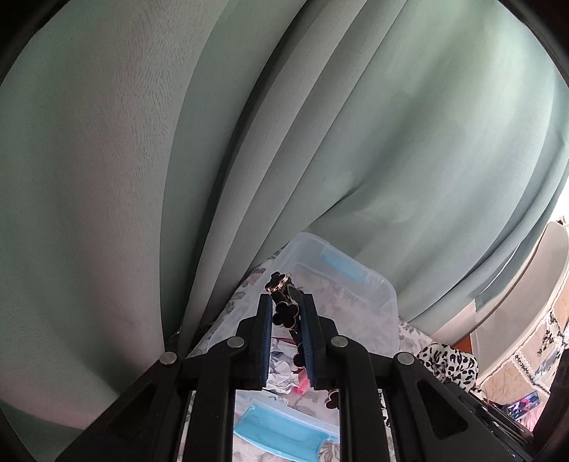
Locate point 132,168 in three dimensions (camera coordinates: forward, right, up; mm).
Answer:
(94, -84, 41)

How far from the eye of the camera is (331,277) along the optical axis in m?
0.395

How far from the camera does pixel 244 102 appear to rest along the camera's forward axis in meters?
0.221

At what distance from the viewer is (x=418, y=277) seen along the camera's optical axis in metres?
0.442

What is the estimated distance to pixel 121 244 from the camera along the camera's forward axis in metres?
0.114

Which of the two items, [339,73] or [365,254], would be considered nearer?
[339,73]

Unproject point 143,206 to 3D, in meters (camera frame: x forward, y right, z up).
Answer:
(0.117, -0.090, 0.024)

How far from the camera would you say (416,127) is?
0.295 m

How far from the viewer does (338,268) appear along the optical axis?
385mm

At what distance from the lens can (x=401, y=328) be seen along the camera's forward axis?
1.697 feet

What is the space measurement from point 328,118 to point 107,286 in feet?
1.123

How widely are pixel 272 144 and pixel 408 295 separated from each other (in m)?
0.473

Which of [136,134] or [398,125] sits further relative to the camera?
[398,125]

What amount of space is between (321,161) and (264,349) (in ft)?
1.126

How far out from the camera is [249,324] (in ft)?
0.305

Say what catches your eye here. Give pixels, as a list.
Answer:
- clear plastic container (373, 284)

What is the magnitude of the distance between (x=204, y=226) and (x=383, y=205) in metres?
0.318

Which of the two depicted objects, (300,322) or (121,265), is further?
(121,265)
